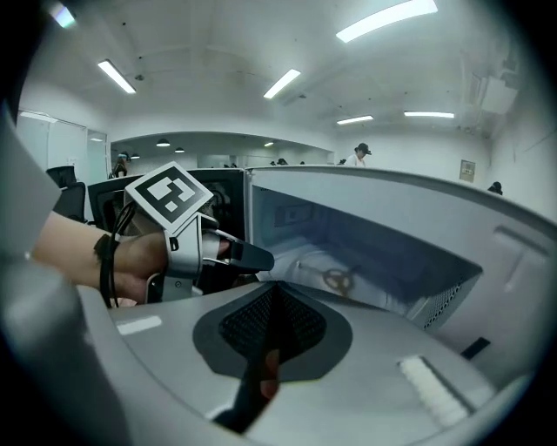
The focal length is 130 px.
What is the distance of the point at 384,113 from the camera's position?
289.7 cm

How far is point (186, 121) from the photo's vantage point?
8.840ft

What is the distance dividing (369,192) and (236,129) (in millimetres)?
4493

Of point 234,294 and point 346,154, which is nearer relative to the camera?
point 234,294

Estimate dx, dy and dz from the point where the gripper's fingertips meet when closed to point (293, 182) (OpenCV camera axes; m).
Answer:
(0.022, -0.091, 0.026)

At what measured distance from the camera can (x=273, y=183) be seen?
0.559 ft

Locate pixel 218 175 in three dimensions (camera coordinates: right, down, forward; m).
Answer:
(-0.109, -0.078, 0.214)

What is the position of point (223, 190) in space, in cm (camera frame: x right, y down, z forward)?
(-10.4, -5.4, 22.9)

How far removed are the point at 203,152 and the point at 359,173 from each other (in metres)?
5.020

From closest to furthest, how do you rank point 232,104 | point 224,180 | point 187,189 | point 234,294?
point 234,294, point 187,189, point 224,180, point 232,104

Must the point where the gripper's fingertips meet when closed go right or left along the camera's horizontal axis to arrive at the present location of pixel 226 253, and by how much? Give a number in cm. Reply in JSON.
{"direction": "left", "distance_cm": 5.2}

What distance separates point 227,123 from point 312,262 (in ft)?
14.499

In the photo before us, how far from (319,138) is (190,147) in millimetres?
4722

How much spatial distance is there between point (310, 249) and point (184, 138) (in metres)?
5.068

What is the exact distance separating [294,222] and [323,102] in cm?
496.7

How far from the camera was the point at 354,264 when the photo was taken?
296 mm

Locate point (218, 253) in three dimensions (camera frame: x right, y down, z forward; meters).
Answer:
(-0.066, 0.037, 0.131)

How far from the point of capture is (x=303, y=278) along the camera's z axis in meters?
0.263

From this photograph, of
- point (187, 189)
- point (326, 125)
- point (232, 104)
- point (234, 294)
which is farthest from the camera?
point (326, 125)

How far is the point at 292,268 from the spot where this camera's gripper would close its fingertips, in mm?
196

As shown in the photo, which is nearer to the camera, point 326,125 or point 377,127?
point 377,127

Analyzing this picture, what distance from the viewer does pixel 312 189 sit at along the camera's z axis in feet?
0.366

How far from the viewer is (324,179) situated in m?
0.098

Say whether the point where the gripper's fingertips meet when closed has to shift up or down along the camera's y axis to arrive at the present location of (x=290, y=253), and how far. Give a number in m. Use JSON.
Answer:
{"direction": "down", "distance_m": 0.037}

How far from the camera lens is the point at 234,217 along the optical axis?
258 millimetres

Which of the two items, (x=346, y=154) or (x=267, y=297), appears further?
(x=346, y=154)

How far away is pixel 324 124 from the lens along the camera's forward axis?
439.7cm
